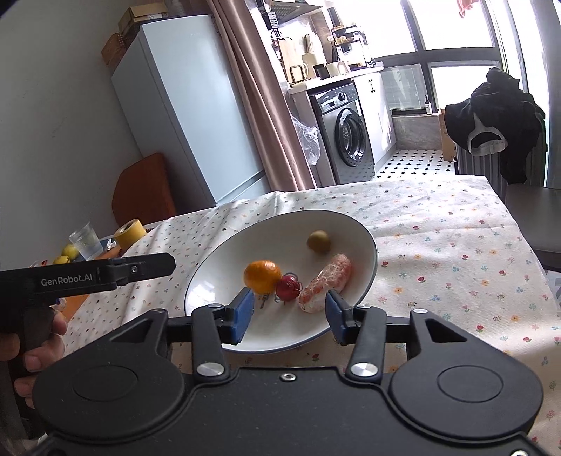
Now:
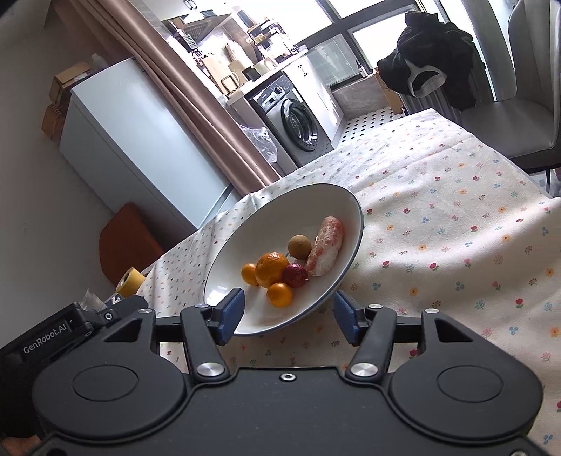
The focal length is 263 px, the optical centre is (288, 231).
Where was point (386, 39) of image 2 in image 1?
[461, 86]
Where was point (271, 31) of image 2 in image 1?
[354, 37]
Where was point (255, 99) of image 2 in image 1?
[316, 97]
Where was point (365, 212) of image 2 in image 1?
[380, 263]
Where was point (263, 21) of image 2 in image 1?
[350, 25]
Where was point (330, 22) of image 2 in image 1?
[414, 49]
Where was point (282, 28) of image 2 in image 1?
[365, 38]
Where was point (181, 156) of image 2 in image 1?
[225, 126]
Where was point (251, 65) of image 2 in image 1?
[324, 63]
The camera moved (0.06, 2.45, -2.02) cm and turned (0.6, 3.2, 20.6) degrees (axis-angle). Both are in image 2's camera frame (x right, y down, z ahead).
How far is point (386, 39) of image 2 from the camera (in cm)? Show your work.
Same point in image 1: (461, 86)
Lens distortion: too large to triangulate
Estimated depth ≈ 189.2 cm
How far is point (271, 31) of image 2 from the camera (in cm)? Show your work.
Same point in image 1: (354, 37)
Lens distortion: too large to triangulate
Estimated depth ≈ 205.9 cm
